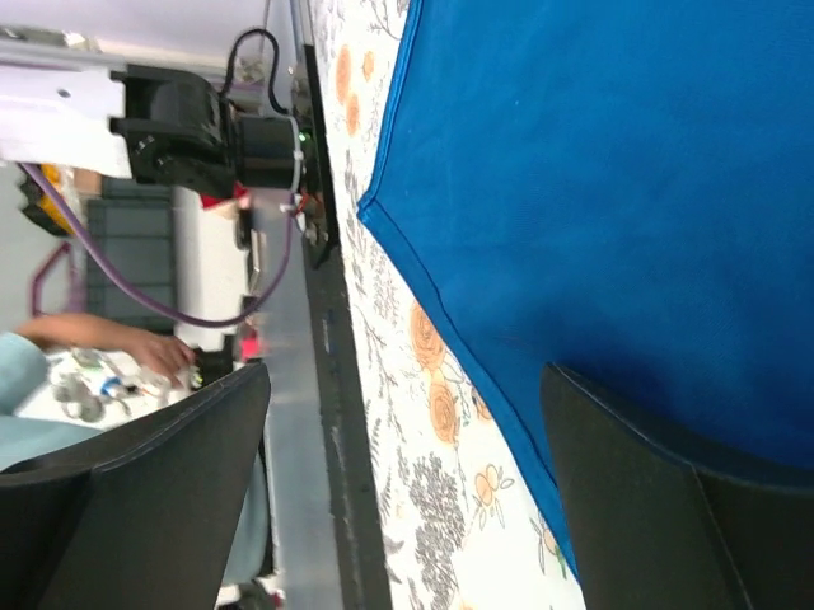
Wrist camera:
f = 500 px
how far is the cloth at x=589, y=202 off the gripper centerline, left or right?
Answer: Right by 5.3 centimetres.
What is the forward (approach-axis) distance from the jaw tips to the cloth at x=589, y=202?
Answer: 3.3 centimetres.
